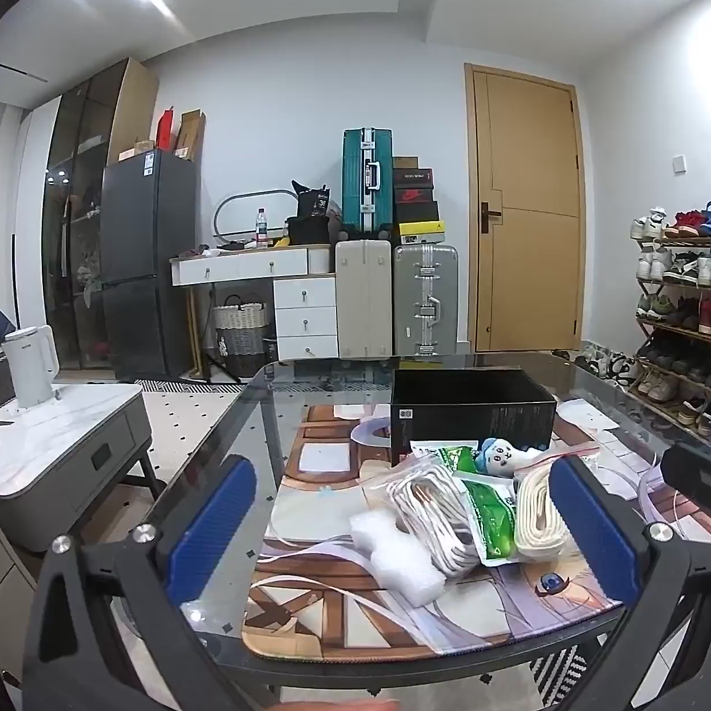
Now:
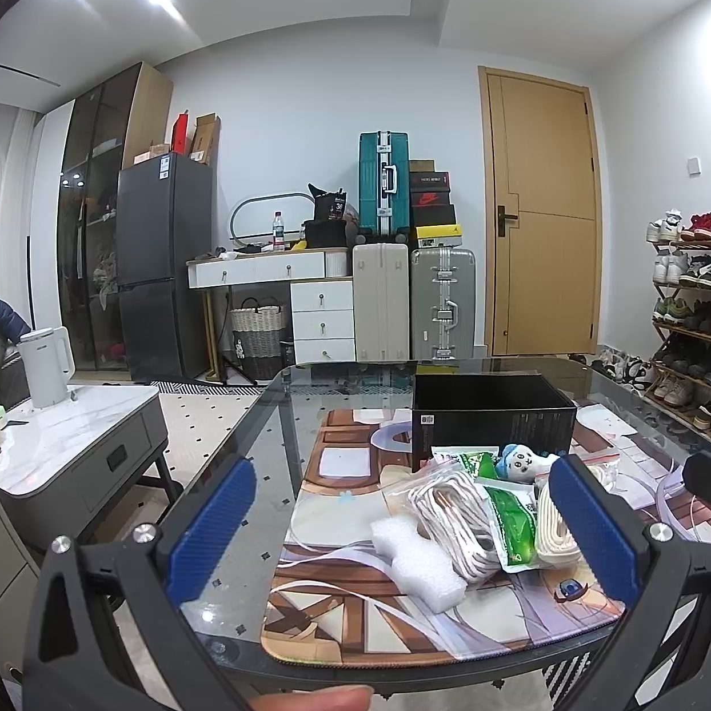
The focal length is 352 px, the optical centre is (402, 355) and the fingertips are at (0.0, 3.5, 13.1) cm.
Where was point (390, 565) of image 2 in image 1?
[369, 559]
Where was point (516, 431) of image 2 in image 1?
[496, 425]
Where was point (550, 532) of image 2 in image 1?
[529, 525]
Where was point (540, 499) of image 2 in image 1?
[519, 492]
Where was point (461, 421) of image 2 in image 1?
[440, 415]
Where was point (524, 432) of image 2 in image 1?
[503, 426]
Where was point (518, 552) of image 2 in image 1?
[497, 546]
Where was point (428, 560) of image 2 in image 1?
[407, 554]
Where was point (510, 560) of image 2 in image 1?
[489, 554]
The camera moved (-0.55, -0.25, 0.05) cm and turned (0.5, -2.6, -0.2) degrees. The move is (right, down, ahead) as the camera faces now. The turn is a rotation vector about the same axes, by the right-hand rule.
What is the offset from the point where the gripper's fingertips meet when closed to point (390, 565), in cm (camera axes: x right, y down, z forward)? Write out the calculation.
Match in image 1: (369, 559)
Lens distortion: too large to triangulate
Estimated depth ≈ 23.2 cm
Right of the camera ≈ -0.9 cm
Down from the camera ≈ 15.9 cm
Offset = (right, down, depth) − fingertips = (-0.9, 15.9, 23.2) − (0.0, 3.5, 13.1) = (-0.9, 12.4, 10.1) cm
Would the fingertips close on that exact spot? no
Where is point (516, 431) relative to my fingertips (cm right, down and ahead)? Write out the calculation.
Match in image 1: (496, 425)
Lens distortion: small
Corrected for the turn = (496, 425) rotated by (-0.5, 2.6, 0.2) degrees = (513, 430)
Disparity in x = 513 − 516 = -3 px, too small to triangulate
Estimated depth ≈ 34.1 cm
Right of the camera ≈ 11.7 cm
Down from the camera ≈ 7.9 cm
Offset = (right, down, depth) − fingertips = (11.7, 7.9, 34.1) − (0.0, 3.5, 13.1) = (11.7, 4.4, 21.0) cm
Would the fingertips close on that exact spot? no
